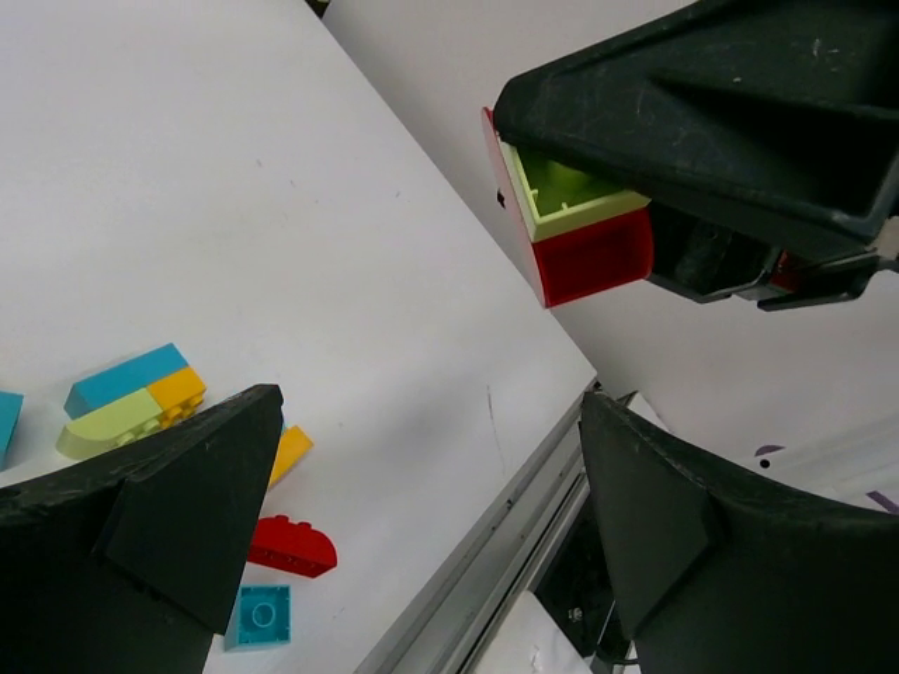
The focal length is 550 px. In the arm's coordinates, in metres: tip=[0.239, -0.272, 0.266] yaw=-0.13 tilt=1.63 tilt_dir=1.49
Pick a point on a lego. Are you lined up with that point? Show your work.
Lego: at (285, 546)
Spot straight below the gripper: (155, 628)
Offset right in the picture ≈ 0.051 m
Offset up in the picture ≈ 0.049 m
Picture right, in the arm's axes = (cos(yaw), sin(yaw)) = (cos(-0.13), sin(-0.13)) = (0.992, -0.130)
Picture up, in the arm's axes = (-sin(yaw), cos(yaw)) = (0.130, 0.992)
Move = offset right × picture right + offset up × picture up = 0.051 × (0.992, -0.130) + 0.049 × (0.130, 0.992) = (0.057, 0.042) m
Goal = tip + move = (0.239, -0.272) + (0.057, 0.042) = (0.296, -0.230) m
Length of the move = √(0.057² + 0.042²) = 0.071 m
Lined up (within 0.02 m)? 0.071 ≥ 0.02, so no
